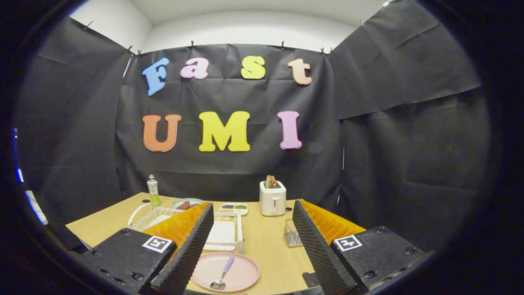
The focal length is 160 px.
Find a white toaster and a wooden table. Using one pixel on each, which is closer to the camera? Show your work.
White toaster: at (272, 198), depth: about 71.1 cm
Wooden table: at (269, 247), depth: about 44.1 cm
Depths: 44.1 < 71.1
Closer to the camera: wooden table
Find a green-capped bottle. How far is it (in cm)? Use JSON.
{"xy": [153, 191], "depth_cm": 70.9}
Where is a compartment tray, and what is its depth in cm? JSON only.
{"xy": [235, 208], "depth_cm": 78.0}
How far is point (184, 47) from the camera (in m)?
1.03
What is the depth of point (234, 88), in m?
1.07
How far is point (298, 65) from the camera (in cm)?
112.6
